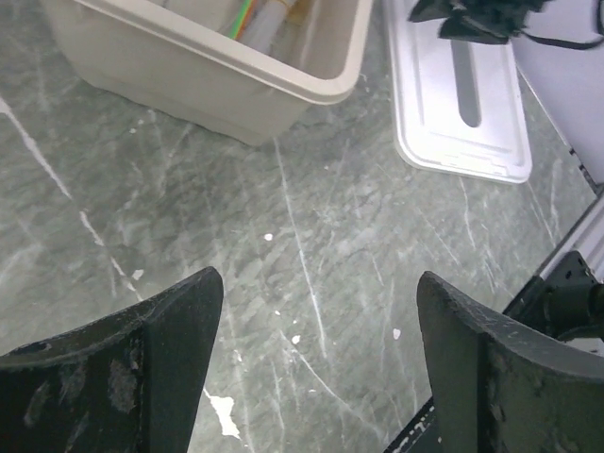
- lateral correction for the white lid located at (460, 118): Right
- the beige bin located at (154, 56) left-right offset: Left: 4.4 in
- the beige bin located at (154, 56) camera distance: 10.2 in
